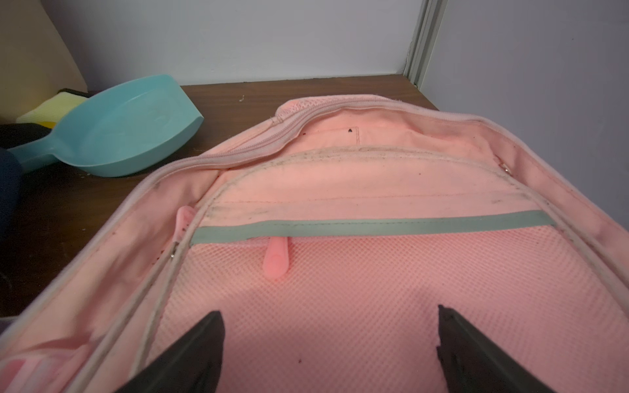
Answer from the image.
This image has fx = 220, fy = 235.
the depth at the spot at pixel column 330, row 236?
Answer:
14.5 centimeters
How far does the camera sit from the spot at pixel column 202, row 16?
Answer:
38.4 centimeters
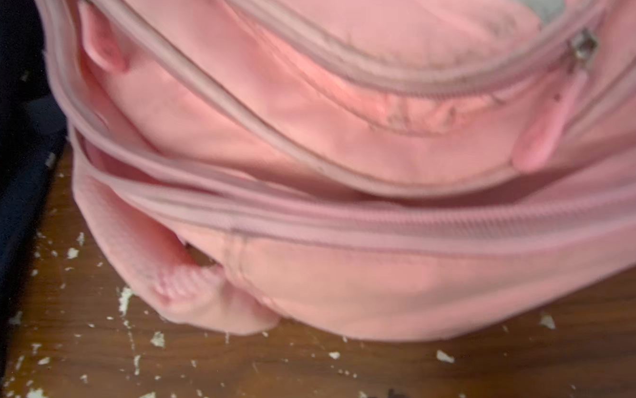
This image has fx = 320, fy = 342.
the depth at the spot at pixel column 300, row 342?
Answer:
16.8 centimeters
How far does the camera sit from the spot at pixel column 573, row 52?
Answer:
9.6 centimeters
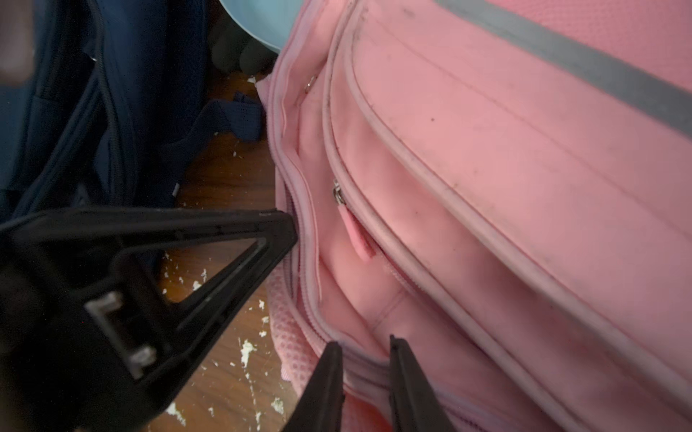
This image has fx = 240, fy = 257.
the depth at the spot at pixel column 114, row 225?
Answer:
7.5 centimeters
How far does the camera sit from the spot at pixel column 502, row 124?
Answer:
8.9 centimeters
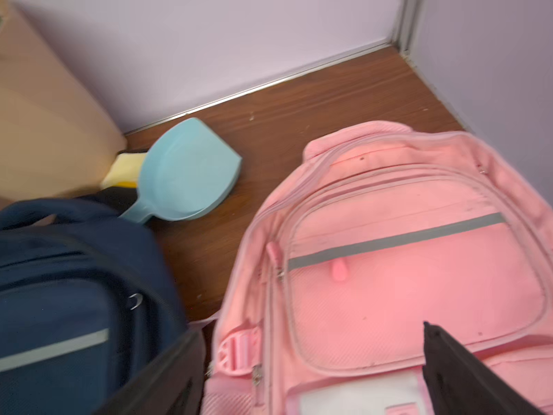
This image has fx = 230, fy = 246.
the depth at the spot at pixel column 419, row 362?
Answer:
18.9 centimeters
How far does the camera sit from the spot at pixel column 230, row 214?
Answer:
36.5 centimeters
